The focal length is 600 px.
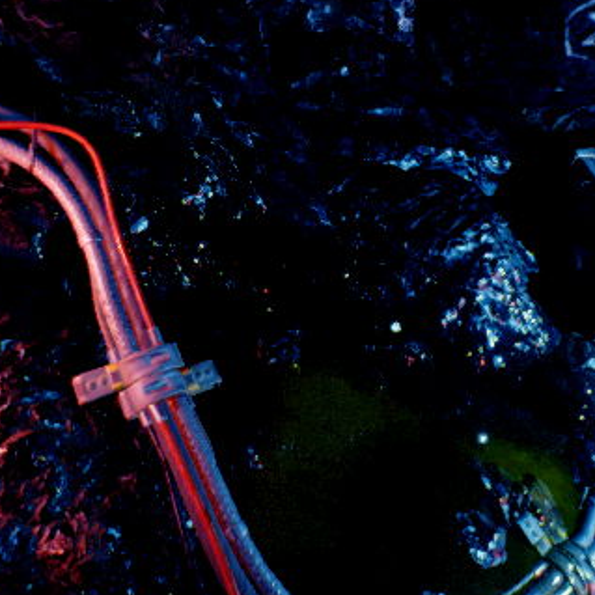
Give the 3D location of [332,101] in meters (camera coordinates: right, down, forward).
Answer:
(0.24, -1.32, 3.79)

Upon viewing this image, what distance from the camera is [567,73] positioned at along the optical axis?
403cm

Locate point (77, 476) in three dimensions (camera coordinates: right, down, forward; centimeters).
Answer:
(-74, 57, 216)

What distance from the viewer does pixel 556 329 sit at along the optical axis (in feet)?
12.4

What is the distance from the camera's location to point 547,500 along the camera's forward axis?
2982 millimetres

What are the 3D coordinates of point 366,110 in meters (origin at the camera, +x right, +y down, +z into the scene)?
(0.46, -1.26, 3.82)

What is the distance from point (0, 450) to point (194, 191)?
1.51m

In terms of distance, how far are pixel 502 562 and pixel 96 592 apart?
1614mm

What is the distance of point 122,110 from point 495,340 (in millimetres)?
2366

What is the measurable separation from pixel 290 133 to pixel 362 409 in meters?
1.56

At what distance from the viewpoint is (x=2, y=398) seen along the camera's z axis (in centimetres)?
214

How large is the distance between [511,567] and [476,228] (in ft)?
5.74

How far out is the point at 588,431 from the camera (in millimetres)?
3380

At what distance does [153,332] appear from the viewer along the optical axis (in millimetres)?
2371

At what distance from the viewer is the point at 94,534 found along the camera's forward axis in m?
2.10

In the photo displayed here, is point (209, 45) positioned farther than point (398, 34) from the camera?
No

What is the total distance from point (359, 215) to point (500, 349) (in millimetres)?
1092

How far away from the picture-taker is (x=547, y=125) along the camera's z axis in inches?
179

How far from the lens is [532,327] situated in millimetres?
3654
